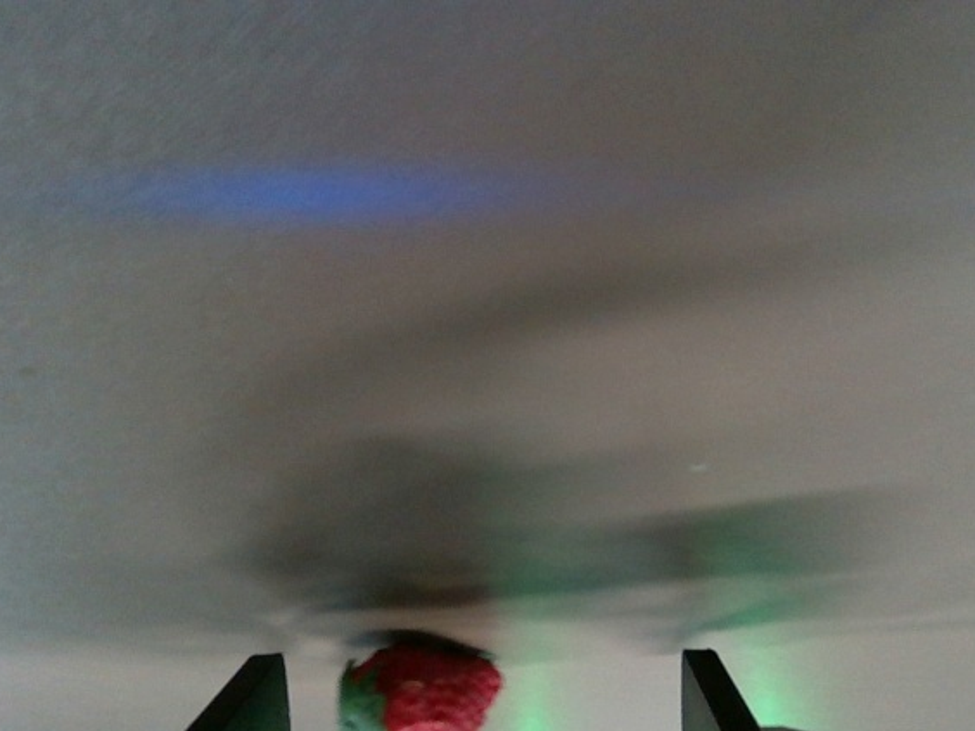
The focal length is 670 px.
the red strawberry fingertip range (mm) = 28
